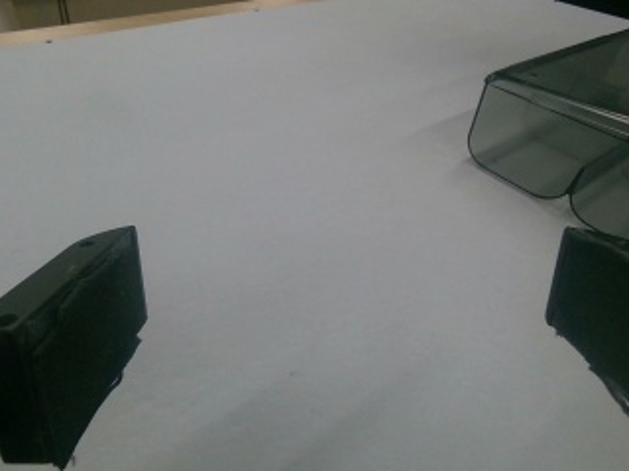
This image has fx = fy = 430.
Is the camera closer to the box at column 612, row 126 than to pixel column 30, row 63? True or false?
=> True
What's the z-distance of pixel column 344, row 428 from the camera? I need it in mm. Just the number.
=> 126
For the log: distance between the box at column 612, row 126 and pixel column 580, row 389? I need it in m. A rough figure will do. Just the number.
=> 0.12
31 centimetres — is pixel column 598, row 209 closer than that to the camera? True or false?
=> True
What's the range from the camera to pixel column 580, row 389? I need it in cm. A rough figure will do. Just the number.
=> 14
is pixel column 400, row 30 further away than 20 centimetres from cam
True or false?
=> True
